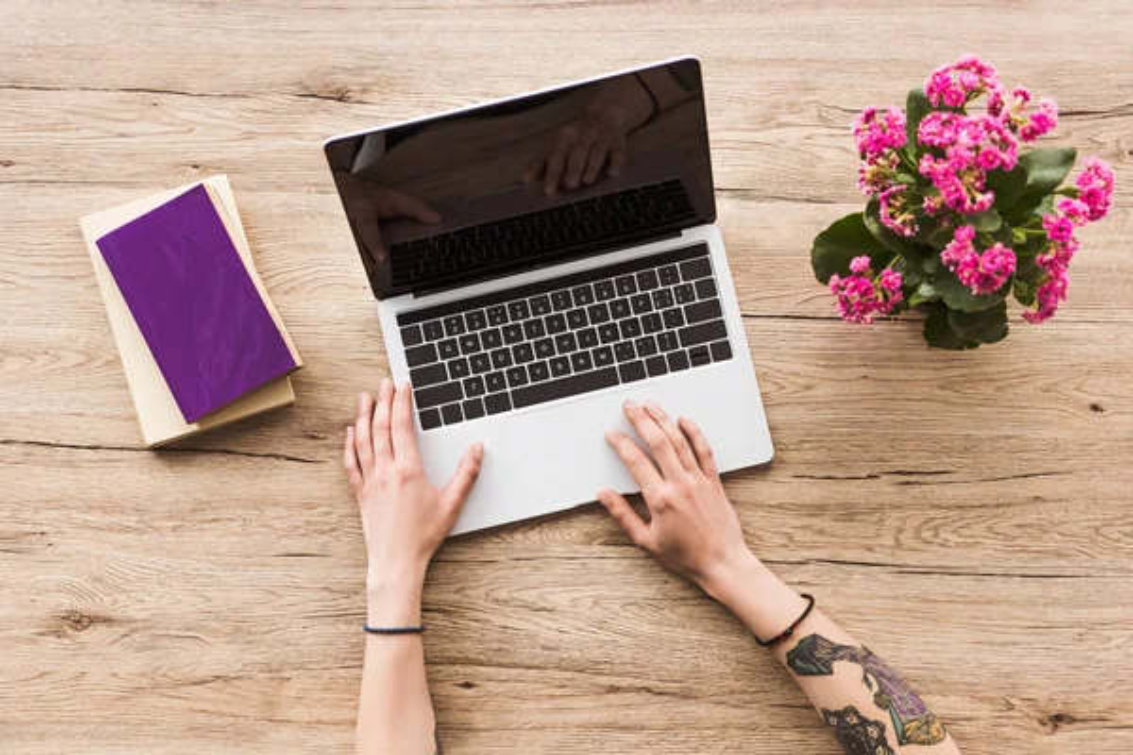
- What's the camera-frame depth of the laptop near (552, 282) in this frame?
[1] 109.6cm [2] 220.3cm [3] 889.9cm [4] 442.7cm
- 1
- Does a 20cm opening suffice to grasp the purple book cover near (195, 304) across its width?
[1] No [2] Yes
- 2
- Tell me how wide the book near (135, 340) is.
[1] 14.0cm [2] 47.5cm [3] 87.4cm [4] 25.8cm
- 1
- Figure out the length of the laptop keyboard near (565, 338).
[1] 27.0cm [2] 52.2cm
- 1
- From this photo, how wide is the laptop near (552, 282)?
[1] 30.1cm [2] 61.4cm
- 1
